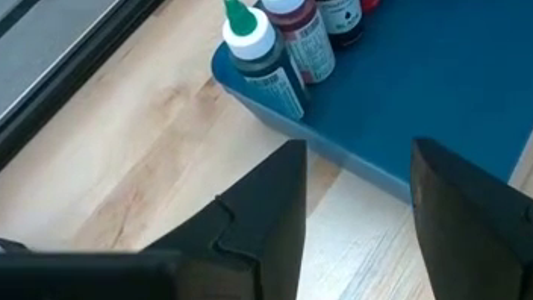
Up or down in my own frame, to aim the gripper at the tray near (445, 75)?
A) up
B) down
B

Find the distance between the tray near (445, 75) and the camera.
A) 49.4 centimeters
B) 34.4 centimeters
B

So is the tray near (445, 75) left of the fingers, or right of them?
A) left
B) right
B

